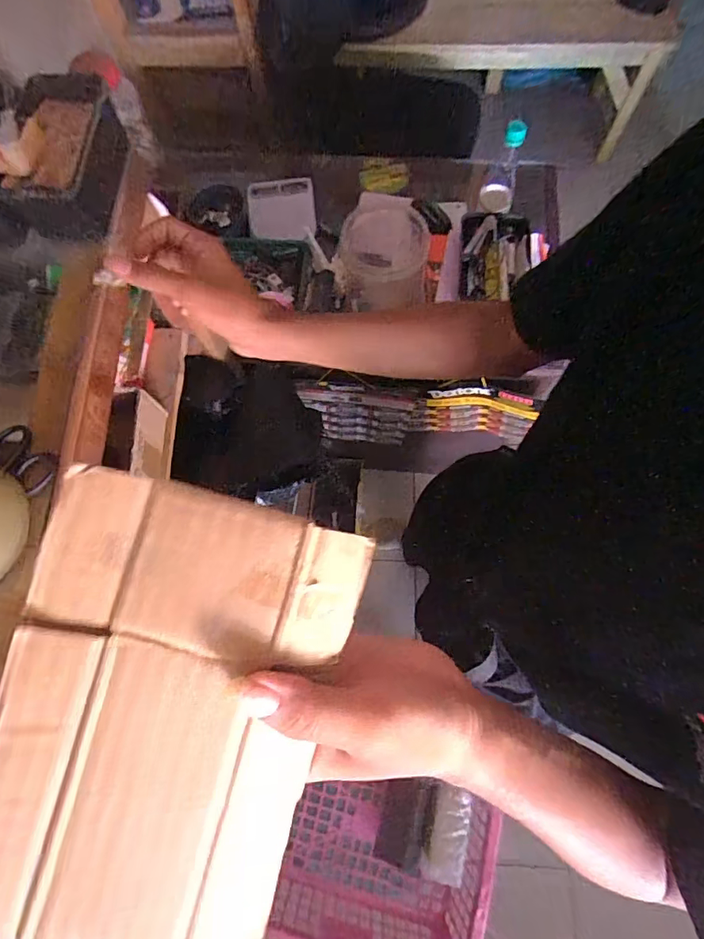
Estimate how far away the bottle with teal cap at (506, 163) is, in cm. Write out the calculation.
Endpoints: (513, 119), (492, 213)
Physical size ≈ 16.9 cm
Size in the image = √((513 − 492)² + (213 − 119)²) = 96 px
Focal length ≈ 480 px
Depth = focal length × physical size ÷ size in the image = 480 × 16.9 ÷ 96 = 84.5 cm
